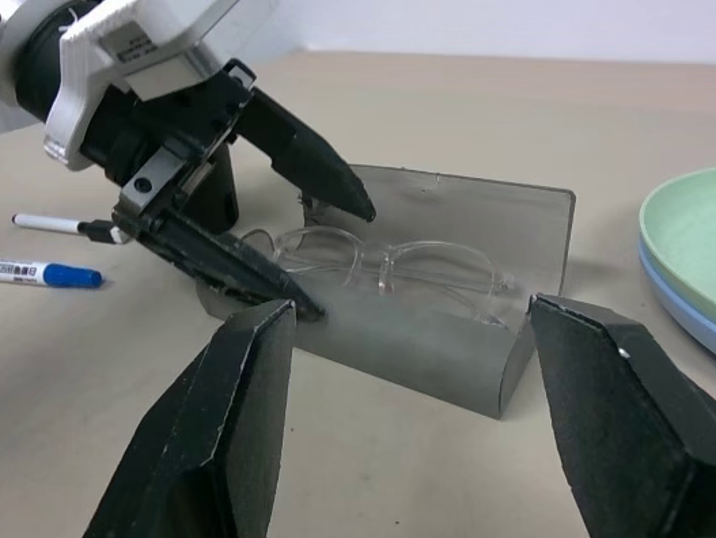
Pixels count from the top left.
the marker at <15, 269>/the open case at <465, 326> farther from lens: marker
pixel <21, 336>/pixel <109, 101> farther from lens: pixel <21, 336>
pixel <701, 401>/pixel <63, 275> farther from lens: pixel <63, 275>
